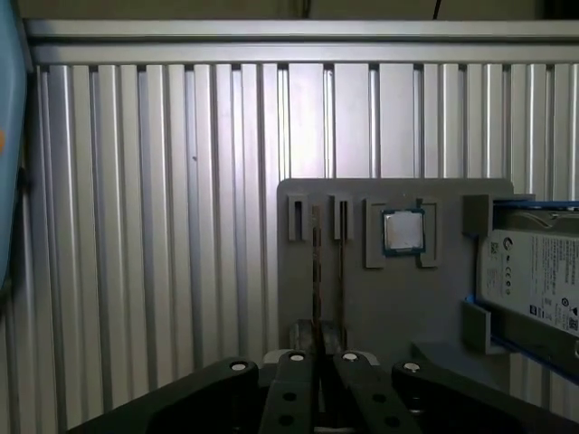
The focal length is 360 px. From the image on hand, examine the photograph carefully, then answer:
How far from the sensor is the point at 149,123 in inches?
11.78

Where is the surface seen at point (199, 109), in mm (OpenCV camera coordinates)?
(-76, -94, 301)

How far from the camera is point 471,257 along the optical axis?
0.308 metres

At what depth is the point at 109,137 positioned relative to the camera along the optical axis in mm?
298

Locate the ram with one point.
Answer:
(317, 262)

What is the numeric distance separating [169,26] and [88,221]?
0.177m

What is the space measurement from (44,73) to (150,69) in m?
0.089

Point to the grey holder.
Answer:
(380, 308)

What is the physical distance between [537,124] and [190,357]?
36.7cm

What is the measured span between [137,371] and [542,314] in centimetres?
31.4

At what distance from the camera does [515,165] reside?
313 mm

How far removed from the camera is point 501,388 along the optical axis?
32.1 centimetres

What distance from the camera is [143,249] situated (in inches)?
11.90

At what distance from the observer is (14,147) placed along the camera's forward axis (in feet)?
0.866

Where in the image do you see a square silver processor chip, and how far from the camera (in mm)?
(403, 231), 293 mm

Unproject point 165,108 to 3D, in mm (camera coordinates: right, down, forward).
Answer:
(-105, -95, 300)

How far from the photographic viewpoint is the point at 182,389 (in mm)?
93

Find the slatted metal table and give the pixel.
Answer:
(164, 227)
